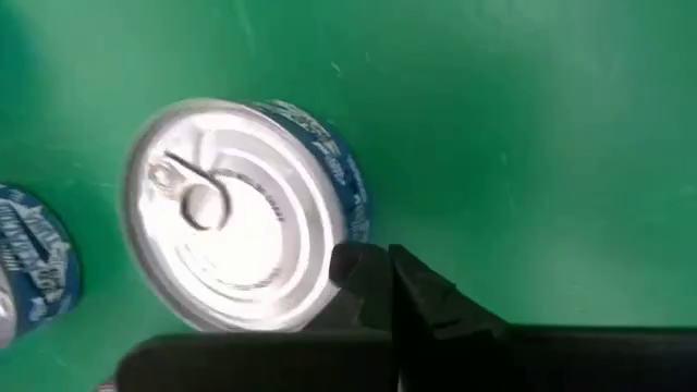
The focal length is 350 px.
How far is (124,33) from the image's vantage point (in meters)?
0.137

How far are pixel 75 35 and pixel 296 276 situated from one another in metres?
0.137

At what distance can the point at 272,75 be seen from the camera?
0.407 feet

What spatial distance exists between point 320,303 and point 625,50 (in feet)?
0.366

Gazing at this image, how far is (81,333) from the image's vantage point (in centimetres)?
20.0

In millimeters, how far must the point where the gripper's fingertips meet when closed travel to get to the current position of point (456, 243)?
28

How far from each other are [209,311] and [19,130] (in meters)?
0.141

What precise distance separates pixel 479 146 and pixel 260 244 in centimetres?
7.5

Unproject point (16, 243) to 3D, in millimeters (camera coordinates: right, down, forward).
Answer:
(-162, 22, 168)

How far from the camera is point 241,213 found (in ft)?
0.354

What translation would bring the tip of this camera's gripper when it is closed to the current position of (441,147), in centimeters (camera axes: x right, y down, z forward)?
(1.8, -3.5, 0.5)

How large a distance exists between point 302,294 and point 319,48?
0.080 meters

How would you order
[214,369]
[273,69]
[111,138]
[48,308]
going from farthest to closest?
[48,308] → [111,138] → [273,69] → [214,369]

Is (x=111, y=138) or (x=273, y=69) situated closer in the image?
(x=273, y=69)

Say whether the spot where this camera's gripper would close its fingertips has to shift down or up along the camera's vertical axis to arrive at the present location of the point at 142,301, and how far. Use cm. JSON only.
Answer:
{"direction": "down", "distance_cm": 3.3}

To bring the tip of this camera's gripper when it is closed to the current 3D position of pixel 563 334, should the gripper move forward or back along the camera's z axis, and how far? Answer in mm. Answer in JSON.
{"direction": "back", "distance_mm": 74}

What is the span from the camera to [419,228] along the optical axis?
12.4 cm

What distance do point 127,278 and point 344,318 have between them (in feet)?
0.525

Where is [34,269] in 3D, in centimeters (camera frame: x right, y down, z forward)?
(-15.7, 3.5, 17.2)

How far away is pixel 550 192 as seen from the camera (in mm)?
109

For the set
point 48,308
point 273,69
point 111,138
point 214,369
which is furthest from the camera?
point 48,308

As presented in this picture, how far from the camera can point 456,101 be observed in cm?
10.9

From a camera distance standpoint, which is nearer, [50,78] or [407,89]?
[407,89]

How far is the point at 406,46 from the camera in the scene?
10.9cm

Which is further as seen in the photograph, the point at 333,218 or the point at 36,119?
the point at 36,119

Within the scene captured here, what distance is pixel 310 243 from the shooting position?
107 mm

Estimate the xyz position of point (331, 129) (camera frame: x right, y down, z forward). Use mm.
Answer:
(-8, -24, 122)
